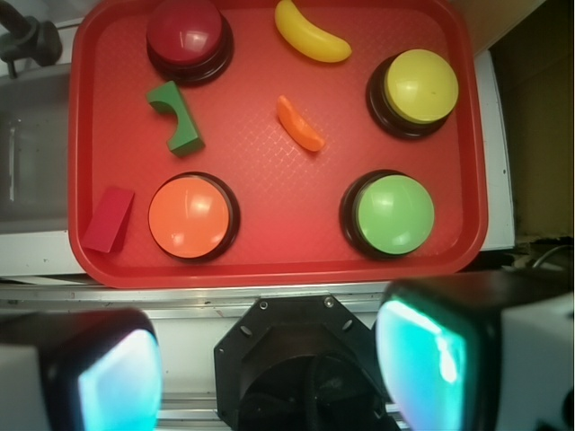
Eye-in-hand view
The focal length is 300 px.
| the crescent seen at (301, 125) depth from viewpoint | 284 mm |
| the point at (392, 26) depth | 306 mm |
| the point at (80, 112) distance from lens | 287 mm |
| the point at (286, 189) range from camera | 296 mm |
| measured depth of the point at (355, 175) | 297 mm |
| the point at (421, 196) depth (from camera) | 261 mm |
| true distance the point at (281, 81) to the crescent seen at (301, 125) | 58 mm |
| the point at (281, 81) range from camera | 302 mm |
